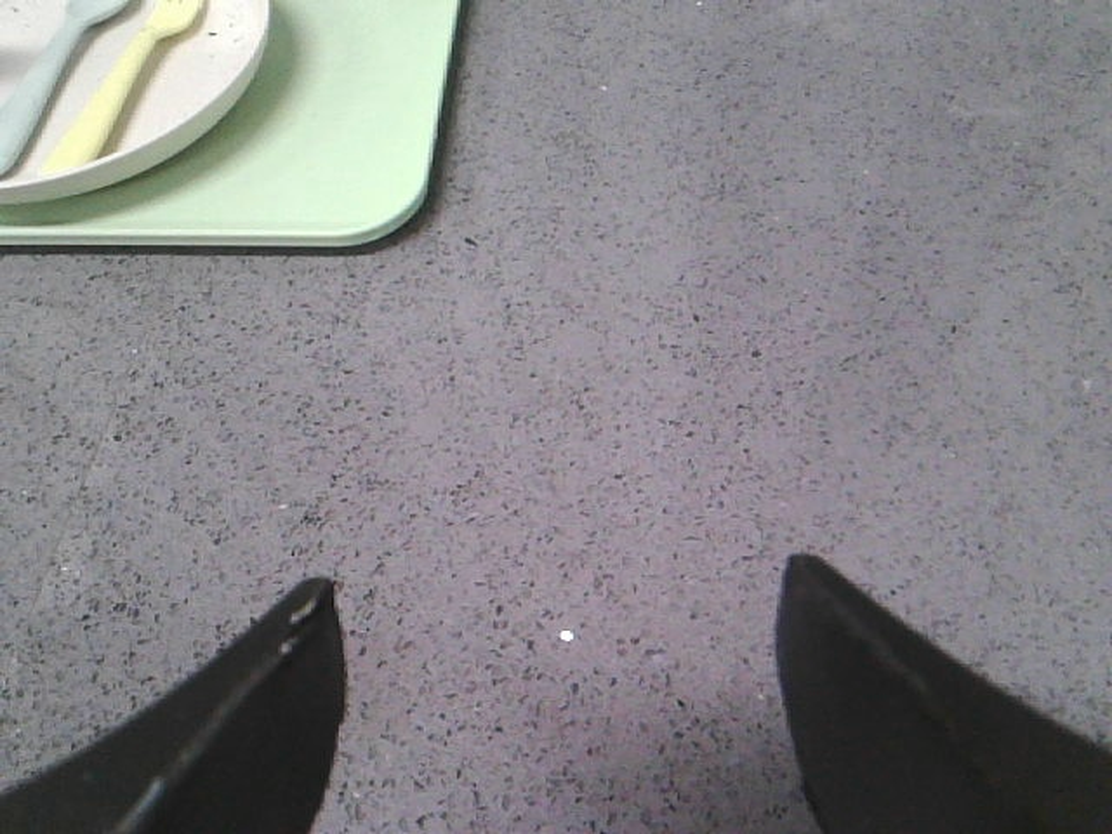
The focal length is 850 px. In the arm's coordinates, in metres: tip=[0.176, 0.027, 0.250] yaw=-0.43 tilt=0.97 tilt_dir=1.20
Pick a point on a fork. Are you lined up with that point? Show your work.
Fork: at (82, 143)
Where the gripper would land if lowered vertically: (619, 817)
Offset right in the picture ≈ -0.226 m
Offset up in the picture ≈ 0.278 m
Picture right, in the arm's axes = (cos(yaw), sin(yaw)) = (cos(-0.43), sin(-0.43)) = (0.909, -0.417)
Picture up, in the arm's axes = (-sin(yaw), cos(yaw)) = (0.417, 0.909)
Move = offset right * picture right + offset up * picture up = -0.226 * (0.909, -0.417) + 0.278 * (0.417, 0.909) = (-0.090, 0.347) m
New position = tip + move = (0.176, 0.027) + (-0.090, 0.347) = (0.086, 0.374) m
Length of the move = sqrt((-0.090)^2 + 0.347^2) = 0.358 m
Lined up (within 0.02 m)? 0.358 >= 0.02, so no
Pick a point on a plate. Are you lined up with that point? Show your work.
Plate: at (198, 73)
Where the gripper would land if lowered vertically: (619, 817)
Offset right in the picture ≈ -0.187 m
Offset up in the picture ≈ 0.333 m
Picture right, in the arm's axes = (cos(yaw), sin(yaw)) = (cos(-0.43), sin(-0.43)) = (0.909, -0.417)
Picture up, in the arm's axes = (-sin(yaw), cos(yaw)) = (0.417, 0.909)
Move = offset right * picture right + offset up * picture up = -0.187 * (0.909, -0.417) + 0.333 * (0.417, 0.909) = (-0.031, 0.381) m
New position = tip + move = (0.176, 0.027) + (-0.031, 0.381) = (0.145, 0.408) m
Length of the move = sqrt((-0.031)^2 + 0.381^2) = 0.382 m
Lined up (within 0.02 m)? 0.382 >= 0.02, so no
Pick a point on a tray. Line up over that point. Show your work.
Tray: at (318, 160)
Where the gripper would land if lowered vertically: (619, 817)
Offset right in the picture ≈ -0.119 m
Offset up in the picture ≈ 0.266 m
Picture right, in the arm's axes = (cos(yaw), sin(yaw)) = (cos(-0.43), sin(-0.43)) = (0.909, -0.417)
Picture up, in the arm's axes = (-sin(yaw), cos(yaw)) = (0.417, 0.909)
Move = offset right * picture right + offset up * picture up = -0.119 * (0.909, -0.417) + 0.266 * (0.417, 0.909) = (0.003, 0.291) m
New position = tip + move = (0.176, 0.027) + (0.003, 0.291) = (0.179, 0.318) m
Length of the move = sqrt(0.003^2 + 0.291^2) = 0.291 m
Lined up before the move (within 0.02 m)? 0.291 >= 0.02, so no
